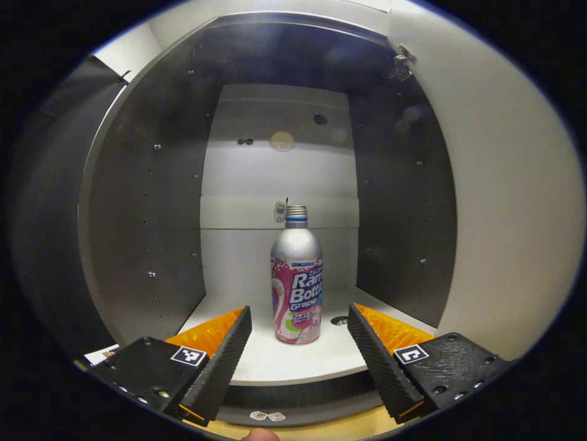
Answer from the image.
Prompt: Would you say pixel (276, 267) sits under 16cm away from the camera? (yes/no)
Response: no

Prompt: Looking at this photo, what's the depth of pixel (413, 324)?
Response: approx. 20.2cm

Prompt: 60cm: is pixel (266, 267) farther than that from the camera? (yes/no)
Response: no

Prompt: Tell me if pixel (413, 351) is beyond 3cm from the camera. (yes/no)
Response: yes

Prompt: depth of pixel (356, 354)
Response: approx. 16.5cm

